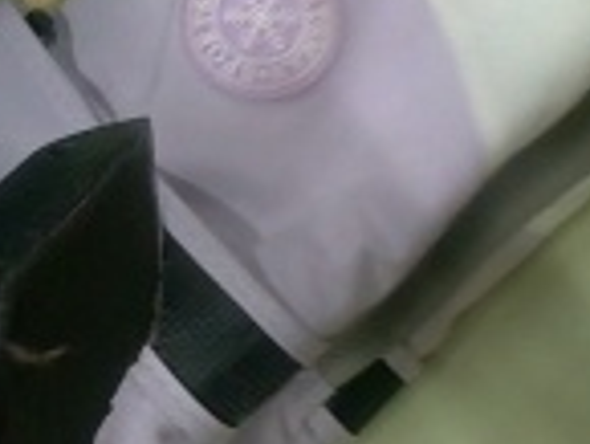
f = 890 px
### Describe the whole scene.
A blurry close-up shows a pale lavender, fabric-like item with a pinkish round emblem near the top. A dark, pointed shape covers part of the left side, and dark bands or patches run along the item's lower part. A pale yellow-green surface is visible at the lower right.

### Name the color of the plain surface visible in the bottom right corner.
Pale yellow-green

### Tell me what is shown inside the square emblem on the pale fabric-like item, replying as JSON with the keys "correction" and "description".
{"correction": "The emblem is round, not square.", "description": "A pinkish emblem with a light, snowflake-like design in the middle and lettering around it."}

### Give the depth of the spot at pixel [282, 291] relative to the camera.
about 0.155 m

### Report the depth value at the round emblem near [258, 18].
about 0.163 m

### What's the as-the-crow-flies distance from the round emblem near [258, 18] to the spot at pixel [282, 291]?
about 0.050 m

